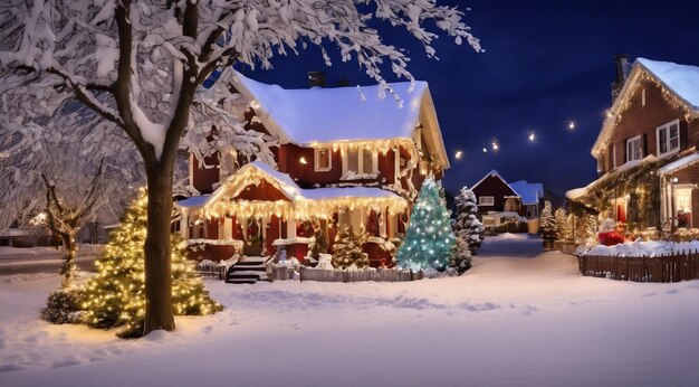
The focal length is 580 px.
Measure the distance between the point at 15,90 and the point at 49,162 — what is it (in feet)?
34.6

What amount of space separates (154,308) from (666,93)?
2554cm

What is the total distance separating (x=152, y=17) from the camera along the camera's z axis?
12.5 m

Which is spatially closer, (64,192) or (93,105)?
(93,105)

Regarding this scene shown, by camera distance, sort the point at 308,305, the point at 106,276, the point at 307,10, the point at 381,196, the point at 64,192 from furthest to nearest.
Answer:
the point at 381,196
the point at 64,192
the point at 308,305
the point at 106,276
the point at 307,10

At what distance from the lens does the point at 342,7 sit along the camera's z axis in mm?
12109

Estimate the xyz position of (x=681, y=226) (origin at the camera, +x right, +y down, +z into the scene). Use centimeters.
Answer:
(1441, 143, 2506)

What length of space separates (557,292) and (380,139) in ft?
44.7

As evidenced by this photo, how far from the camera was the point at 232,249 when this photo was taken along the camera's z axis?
94.8 feet

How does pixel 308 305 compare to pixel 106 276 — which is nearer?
pixel 106 276

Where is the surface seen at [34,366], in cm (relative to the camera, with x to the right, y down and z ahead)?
(-491, 268, 898)

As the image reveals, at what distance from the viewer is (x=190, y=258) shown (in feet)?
95.5

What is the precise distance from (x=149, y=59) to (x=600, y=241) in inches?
758

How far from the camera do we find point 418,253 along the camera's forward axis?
2545cm

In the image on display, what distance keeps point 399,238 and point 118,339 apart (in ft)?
63.7

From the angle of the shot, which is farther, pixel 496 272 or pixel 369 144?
pixel 369 144

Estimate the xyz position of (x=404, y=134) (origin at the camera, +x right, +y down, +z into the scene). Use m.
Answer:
(2.76, -2.92, 28.81)

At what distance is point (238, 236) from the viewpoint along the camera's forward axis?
2991 cm

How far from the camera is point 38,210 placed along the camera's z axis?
2438 centimetres

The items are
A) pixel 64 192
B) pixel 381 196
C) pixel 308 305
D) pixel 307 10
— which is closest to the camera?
pixel 307 10

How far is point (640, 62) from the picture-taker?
28.7 metres

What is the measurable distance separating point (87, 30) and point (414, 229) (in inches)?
680

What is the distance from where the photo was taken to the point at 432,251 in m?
25.4
